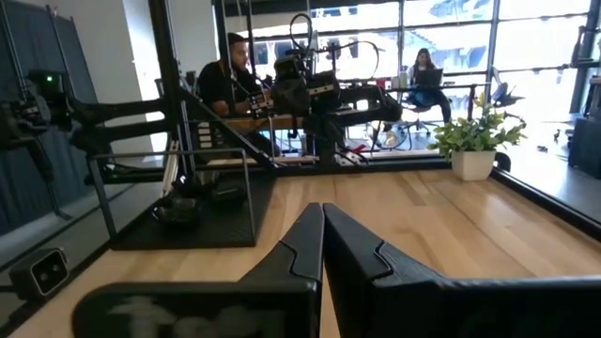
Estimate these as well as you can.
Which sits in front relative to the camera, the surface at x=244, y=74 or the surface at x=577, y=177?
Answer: the surface at x=244, y=74
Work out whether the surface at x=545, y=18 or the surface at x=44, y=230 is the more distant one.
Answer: the surface at x=545, y=18
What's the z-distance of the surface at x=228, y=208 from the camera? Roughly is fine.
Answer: 0.6m
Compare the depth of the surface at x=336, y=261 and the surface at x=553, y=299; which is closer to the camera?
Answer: the surface at x=553, y=299
